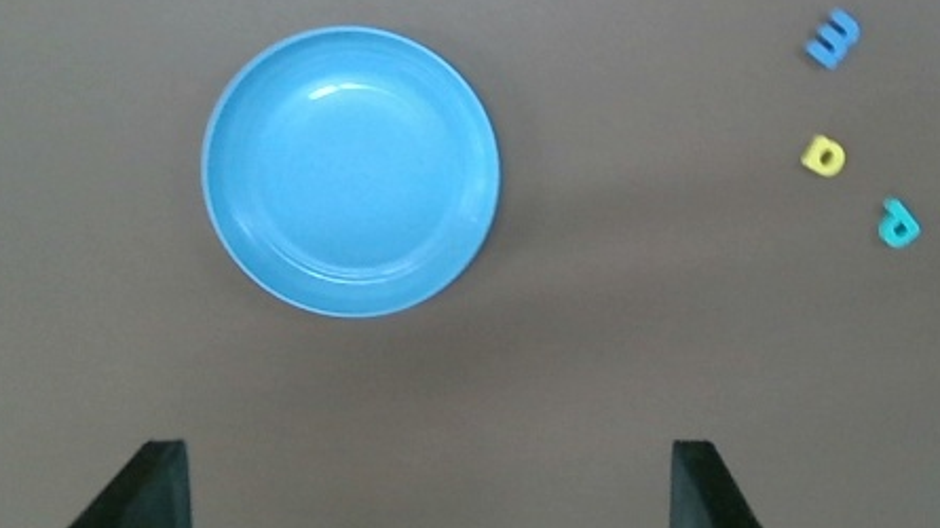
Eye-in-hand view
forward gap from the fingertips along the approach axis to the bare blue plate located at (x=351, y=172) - 0.41 metres
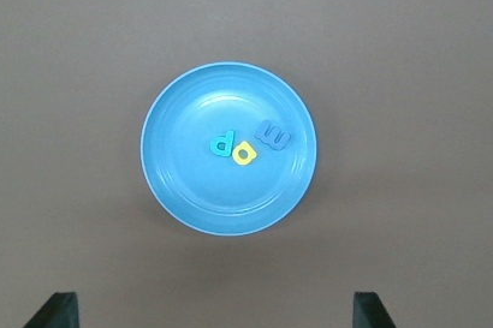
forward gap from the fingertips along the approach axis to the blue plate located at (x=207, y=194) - 0.38 metres
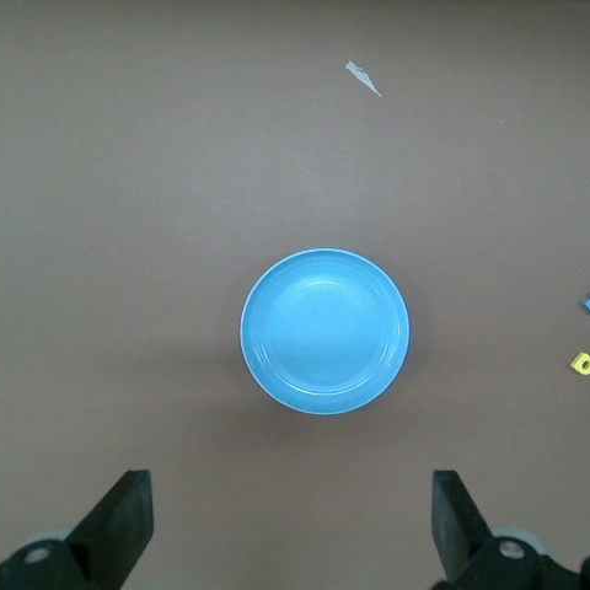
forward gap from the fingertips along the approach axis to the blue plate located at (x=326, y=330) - 0.42 metres
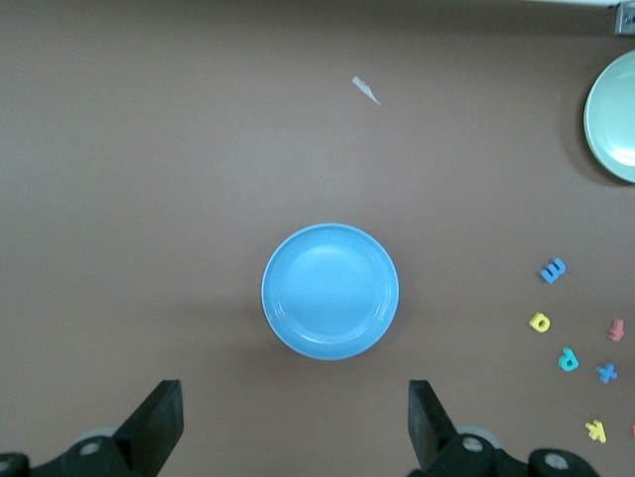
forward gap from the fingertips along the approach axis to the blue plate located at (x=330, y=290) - 0.41 metres
